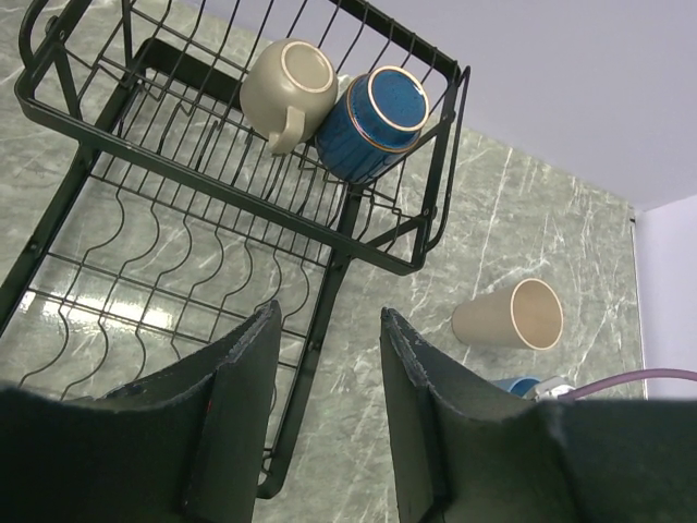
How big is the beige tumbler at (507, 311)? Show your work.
Actual span ≈ 14.1 cm
Endpoints: (455, 308), (564, 316)
Span in pixels = √((564 − 455)² + (316 − 308)²) = 109 px
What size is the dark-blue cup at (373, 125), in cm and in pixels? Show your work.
Actual span ≈ 9.5 cm
Endpoints: (335, 176), (411, 75)
Span in pixels = √((411 − 335)² + (176 − 75)²) = 126 px
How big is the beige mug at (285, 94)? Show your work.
Actual span ≈ 7.3 cm
Endpoints: (259, 132), (319, 49)
Span in pixels = √((319 − 259)² + (132 − 49)²) = 102 px
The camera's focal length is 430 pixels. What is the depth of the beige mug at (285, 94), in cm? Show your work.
Depth = focal length × actual span ÷ span in pixels = 430 × 7.3 ÷ 102 = 30.8 cm
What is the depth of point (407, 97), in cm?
29.8
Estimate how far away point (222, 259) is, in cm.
48.7
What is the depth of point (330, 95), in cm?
30.6
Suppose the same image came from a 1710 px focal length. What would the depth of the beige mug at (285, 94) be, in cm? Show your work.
Depth = focal length × actual span ÷ span in pixels = 1710 × 7.3 ÷ 102 = 122.4 cm
